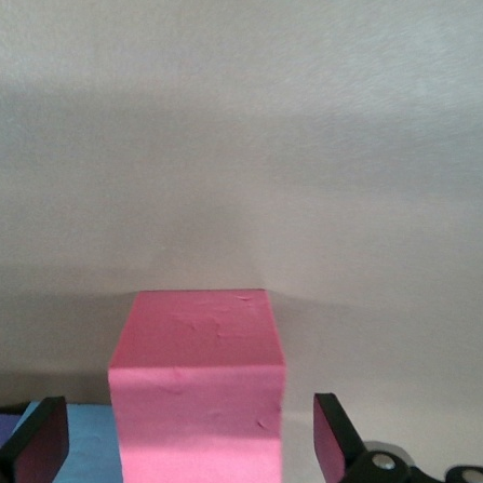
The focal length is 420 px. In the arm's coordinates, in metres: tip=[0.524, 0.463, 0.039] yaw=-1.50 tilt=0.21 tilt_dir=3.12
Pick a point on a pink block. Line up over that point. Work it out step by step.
Pink block: at (196, 405)
Going straight down, the gripper lands at: (191, 402)
Gap right in the picture ≈ 0.004 m
Gap up in the picture ≈ 0.017 m
Picture right, in the arm's axes = (cos(yaw), sin(yaw)) = (cos(-1.50), sin(-1.50)) = (0.071, -0.997)
Picture up, in the arm's axes = (-sin(yaw), cos(yaw)) = (0.997, 0.071)
Move = gap right × picture right + gap up × picture up = 0.004 × (0.071, -0.997) + 0.017 × (0.997, 0.071) = (0.017, -0.003) m
New position = tip + move = (0.524, 0.463) + (0.017, -0.003) = (0.541, 0.460) m
Distance to move = √(0.017² + (-0.003)²) = 0.017 m
Already lined up (within 0.02 m)? 0.017 < 0.02, so yes
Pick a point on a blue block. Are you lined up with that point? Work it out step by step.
Blue block: at (81, 455)
Going straight down, the gripper lands at: (191, 402)
Gap right in the picture ≈ -0.050 m
Gap up in the picture ≈ -0.035 m
Picture right, in the arm's axes = (cos(yaw), sin(yaw)) = (cos(-1.50), sin(-1.50)) = (0.071, -0.997)
Picture up, in the arm's axes = (-sin(yaw), cos(yaw)) = (0.997, 0.071)
Move = gap right × picture right + gap up × picture up = -0.050 × (0.071, -0.997) + (-0.035) × (0.997, 0.071) = (-0.038, 0.047) m
New position = tip + move = (0.524, 0.463) + (-0.038, 0.047) = (0.486, 0.510) m
Distance to move = √((-0.038)² + 0.047²) = 0.060 m
Lined up (within 0.02 m)? 0.060 ≥ 0.02, so no
